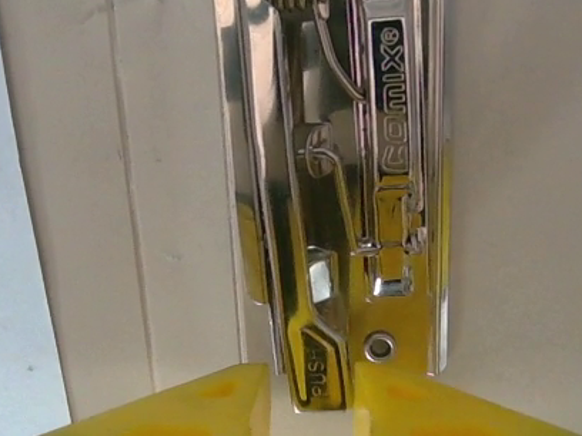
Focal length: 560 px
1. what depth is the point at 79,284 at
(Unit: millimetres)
Measured from the camera, the point at 79,284 is 106 mm away.
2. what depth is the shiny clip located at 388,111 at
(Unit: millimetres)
Measured from the camera, the shiny clip located at 388,111 is 85 mm away.
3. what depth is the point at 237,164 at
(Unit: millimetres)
Measured from the camera, the point at 237,164 is 90 mm away.
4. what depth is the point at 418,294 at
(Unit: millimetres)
Measured from the camera, the point at 418,294 is 95 mm away.
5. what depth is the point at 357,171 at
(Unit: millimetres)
Measured from the camera, the point at 357,171 is 88 mm away.
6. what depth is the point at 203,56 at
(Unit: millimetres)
Measured from the camera, the point at 203,56 is 91 mm away.
